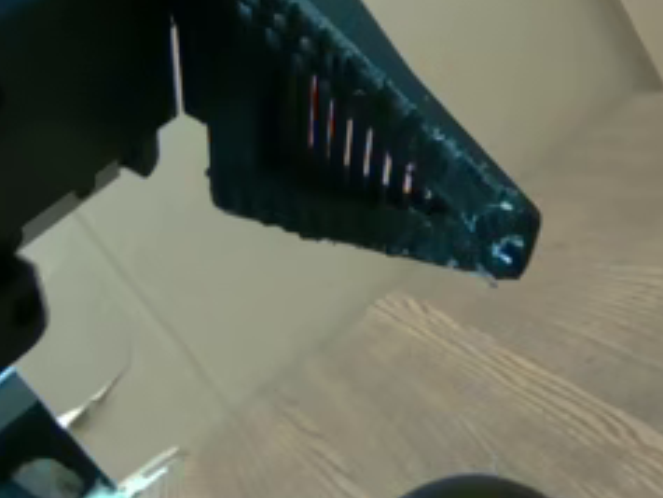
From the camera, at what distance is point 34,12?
144 millimetres

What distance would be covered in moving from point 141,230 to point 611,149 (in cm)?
51.4

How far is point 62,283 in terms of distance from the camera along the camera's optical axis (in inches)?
38.22

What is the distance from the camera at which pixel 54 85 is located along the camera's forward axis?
156mm

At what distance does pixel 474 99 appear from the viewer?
1.080 m

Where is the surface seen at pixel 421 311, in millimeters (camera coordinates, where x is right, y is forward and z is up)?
(91, 919, -64)

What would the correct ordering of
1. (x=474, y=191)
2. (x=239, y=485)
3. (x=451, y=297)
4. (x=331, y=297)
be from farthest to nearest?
(x=331, y=297), (x=451, y=297), (x=239, y=485), (x=474, y=191)

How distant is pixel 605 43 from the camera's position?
3.605ft

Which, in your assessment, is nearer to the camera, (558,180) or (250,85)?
(250,85)

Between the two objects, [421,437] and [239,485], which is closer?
[421,437]

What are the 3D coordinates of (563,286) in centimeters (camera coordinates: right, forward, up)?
(20.0, 77.5, -3.3)

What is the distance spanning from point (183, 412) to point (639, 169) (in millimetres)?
554

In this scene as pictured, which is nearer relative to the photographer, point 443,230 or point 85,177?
point 443,230

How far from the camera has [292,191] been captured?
0.565 ft

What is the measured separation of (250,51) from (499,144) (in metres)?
0.959

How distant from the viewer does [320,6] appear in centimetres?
15.3

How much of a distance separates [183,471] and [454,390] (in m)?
0.351

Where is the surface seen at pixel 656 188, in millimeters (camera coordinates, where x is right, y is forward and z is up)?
(298, 825, 55)

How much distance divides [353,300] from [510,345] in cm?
33.7

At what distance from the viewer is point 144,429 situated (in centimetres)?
101.3

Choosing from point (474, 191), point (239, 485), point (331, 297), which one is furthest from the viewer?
point (331, 297)

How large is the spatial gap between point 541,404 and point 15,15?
0.558 metres

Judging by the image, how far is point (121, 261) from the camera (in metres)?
0.985
